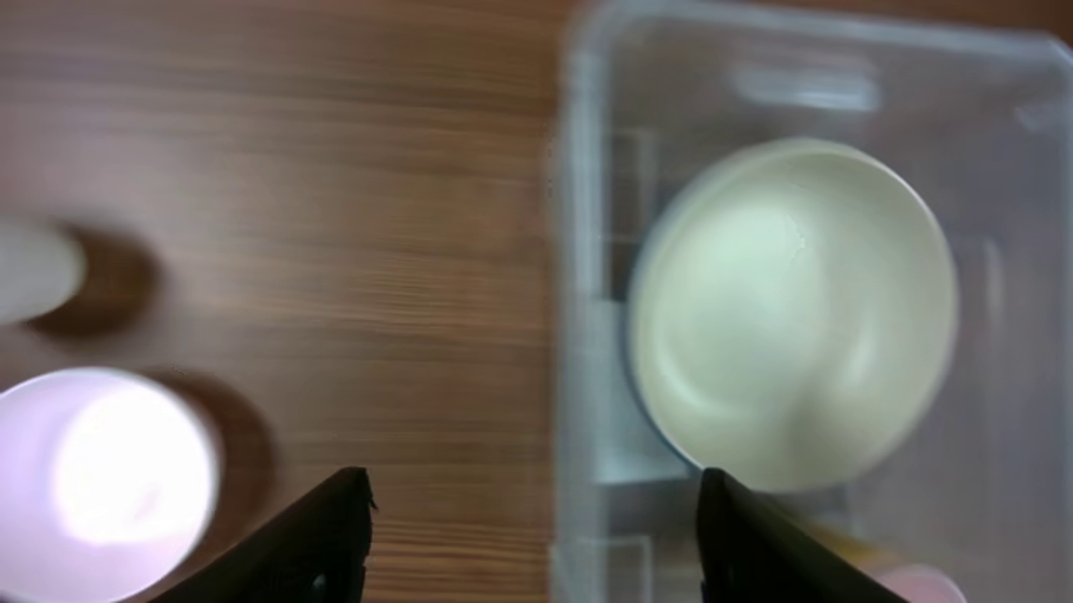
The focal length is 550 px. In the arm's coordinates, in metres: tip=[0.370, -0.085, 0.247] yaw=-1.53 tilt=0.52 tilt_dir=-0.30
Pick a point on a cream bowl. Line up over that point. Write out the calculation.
Cream bowl: pixel (792, 314)
Spot straight below the gripper: (460, 364)
Offset right in the picture ≈ 0.214 m
Offset up in the picture ≈ 0.035 m
Picture right, in the arm's axes = (cos(yaw), sin(yaw)) = (cos(-1.53), sin(-1.53)) = (0.041, -0.999)
Picture up, in the arm's axes = (-sin(yaw), cos(yaw)) = (0.999, 0.041)
Move = offset right · picture right + offset up · picture up = 0.214 · (0.041, -0.999) + 0.035 · (0.999, 0.041) = (0.044, -0.212) m
Target = tip + move = (0.370, -0.085) + (0.044, -0.212) = (0.414, -0.297) m
Length of the move = √(0.044² + (-0.212)²) = 0.217 m
Lined up already (within 0.02 m)? 0.217 ≥ 0.02, so no
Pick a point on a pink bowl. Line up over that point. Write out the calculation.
Pink bowl: pixel (104, 483)
Spot straight below the gripper: (460, 364)
Offset right in the picture ≈ -0.202 m
Offset up in the picture ≈ -0.068 m
Picture right, in the arm's axes = (cos(yaw), sin(yaw)) = (cos(-1.53), sin(-1.53)) = (0.041, -0.999)
Picture up, in the arm's axes = (-sin(yaw), cos(yaw)) = (0.999, 0.041)
Move = offset right · picture right + offset up · picture up = -0.202 · (0.041, -0.999) + (-0.068) · (0.999, 0.041) = (-0.076, 0.199) m
Target = tip + move = (0.370, -0.085) + (-0.076, 0.199) = (0.294, 0.114) m
Length of the move = √((-0.076)² + 0.199²) = 0.213 m
Lined up already (within 0.02 m)? 0.213 ≥ 0.02, so no
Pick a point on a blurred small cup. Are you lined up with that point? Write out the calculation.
Blurred small cup: pixel (34, 268)
Spot straight below the gripper: (460, 364)
Offset right in the picture ≈ -0.211 m
Offset up in the picture ≈ 0.051 m
Picture right, in the arm's axes = (cos(yaw), sin(yaw)) = (cos(-1.53), sin(-1.53)) = (0.041, -0.999)
Picture up, in the arm's axes = (-sin(yaw), cos(yaw)) = (0.999, 0.041)
Move = offset right · picture right + offset up · picture up = -0.211 · (0.041, -0.999) + 0.051 · (0.999, 0.041) = (0.042, 0.213) m
Target = tip + move = (0.370, -0.085) + (0.042, 0.213) = (0.412, 0.128) m
Length of the move = √(0.042² + 0.213²) = 0.217 m
Lined up (within 0.02 m)? 0.217 ≥ 0.02, so no
